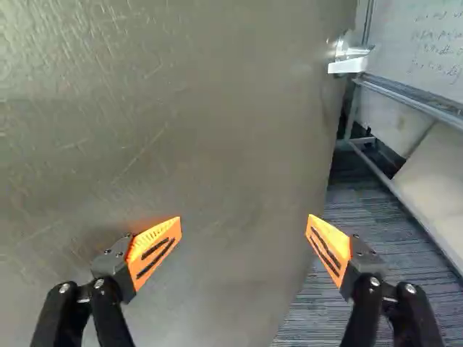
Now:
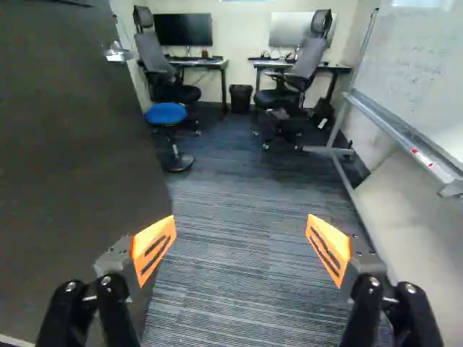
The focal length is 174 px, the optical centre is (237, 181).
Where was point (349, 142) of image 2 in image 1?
[367, 129]
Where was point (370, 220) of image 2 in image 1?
[422, 214]
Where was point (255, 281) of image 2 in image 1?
[311, 312]
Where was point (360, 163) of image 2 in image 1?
[386, 150]
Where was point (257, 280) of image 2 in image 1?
[313, 311]
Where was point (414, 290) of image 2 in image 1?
on the gripper
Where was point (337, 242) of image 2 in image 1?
on the gripper
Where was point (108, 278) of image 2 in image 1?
on the gripper
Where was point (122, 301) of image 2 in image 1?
on the gripper
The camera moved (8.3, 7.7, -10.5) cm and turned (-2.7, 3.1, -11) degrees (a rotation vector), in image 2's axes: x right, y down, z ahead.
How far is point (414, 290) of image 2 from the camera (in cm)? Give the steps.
Match in image 1: it moves with the camera, so can't triangulate
Depth by eye ~ 9.7 cm
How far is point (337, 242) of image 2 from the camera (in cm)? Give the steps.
Match in image 1: it moves with the camera, so can't triangulate
Depth by eye ~ 13.5 cm
